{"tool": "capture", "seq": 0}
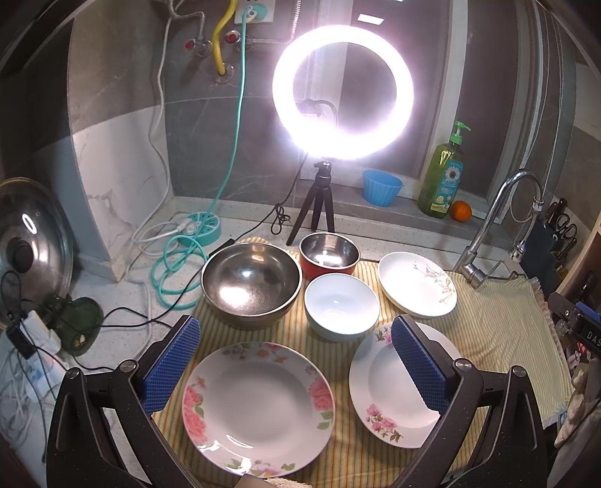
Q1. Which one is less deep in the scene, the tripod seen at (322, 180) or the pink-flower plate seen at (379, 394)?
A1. The pink-flower plate.

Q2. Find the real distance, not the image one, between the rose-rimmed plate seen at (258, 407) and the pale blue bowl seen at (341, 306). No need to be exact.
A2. 8 inches.

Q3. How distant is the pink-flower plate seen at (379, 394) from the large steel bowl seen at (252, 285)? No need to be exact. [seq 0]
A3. 10 inches.

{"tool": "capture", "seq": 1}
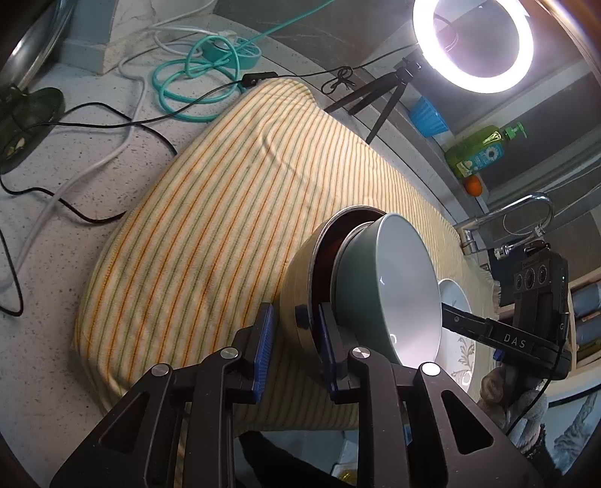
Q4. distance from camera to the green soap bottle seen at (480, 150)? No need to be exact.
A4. 17 inches.

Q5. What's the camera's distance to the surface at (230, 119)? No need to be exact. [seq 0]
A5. 18 inches.

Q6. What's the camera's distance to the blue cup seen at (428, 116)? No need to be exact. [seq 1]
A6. 16 inches.

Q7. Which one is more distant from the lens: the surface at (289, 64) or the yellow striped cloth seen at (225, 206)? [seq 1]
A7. The surface at (289, 64).

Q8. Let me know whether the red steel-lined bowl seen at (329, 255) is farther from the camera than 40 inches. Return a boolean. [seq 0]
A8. False

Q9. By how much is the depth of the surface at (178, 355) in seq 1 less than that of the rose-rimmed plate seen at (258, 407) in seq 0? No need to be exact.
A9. 4 inches.

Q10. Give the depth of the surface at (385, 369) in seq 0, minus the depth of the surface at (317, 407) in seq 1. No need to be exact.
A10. 4 inches.

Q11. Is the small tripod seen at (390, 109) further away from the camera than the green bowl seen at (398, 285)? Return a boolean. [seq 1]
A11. True

